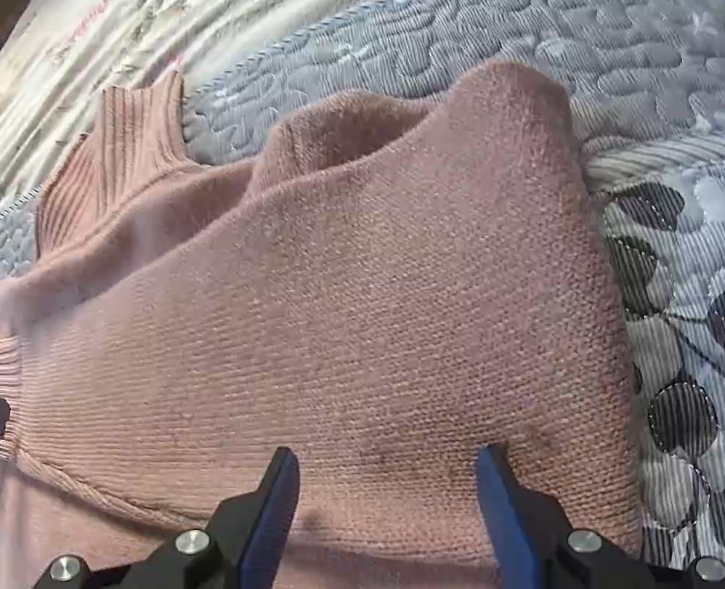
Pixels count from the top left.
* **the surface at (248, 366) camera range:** 16.3 centimetres
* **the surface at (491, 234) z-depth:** 12.4 centimetres
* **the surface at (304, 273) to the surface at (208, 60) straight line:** 24.4 centimetres
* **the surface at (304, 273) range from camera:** 15.9 centimetres
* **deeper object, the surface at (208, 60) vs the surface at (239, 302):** the surface at (208, 60)
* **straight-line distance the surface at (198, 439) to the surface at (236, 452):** 2.3 centimetres
